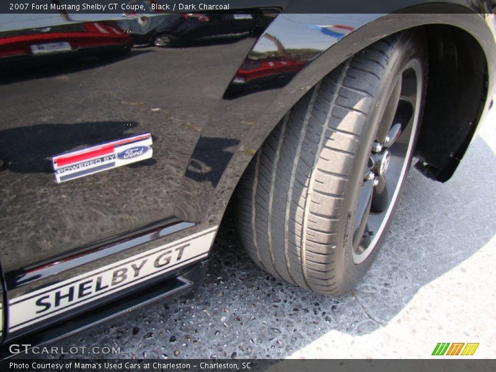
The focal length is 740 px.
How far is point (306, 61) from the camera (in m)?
1.11
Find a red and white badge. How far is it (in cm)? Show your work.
Position in the image: (101, 157)
Edges: (53, 170), (151, 144)
Span in pixels = sqrt((151 - 53)**2 + (170 - 144)**2) = 101 px
Actual span ~ 14.5 cm
Distance from the camera = focal length * actual span / span in pixels = 740 * 14.5 / 101 = 106.2 cm
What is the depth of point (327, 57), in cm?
112.4
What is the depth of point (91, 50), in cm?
98.6
